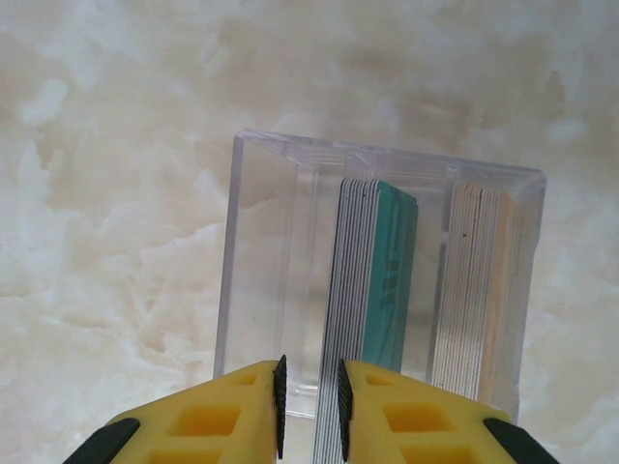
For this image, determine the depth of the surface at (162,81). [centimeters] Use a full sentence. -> The z-distance from the camera to the surface at (162,81) is 17.3 cm.
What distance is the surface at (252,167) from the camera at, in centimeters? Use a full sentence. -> The camera is separated from the surface at (252,167) by 17.3 cm.
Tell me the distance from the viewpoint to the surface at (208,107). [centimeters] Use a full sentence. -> From the viewpoint of this photo, the surface at (208,107) is 17.3 cm away.
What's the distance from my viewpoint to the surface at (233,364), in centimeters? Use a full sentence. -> The estimated depth of the surface at (233,364) from the camera is 17.6 cm.
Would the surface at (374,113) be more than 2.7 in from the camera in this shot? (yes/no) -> yes
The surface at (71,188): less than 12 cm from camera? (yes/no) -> no
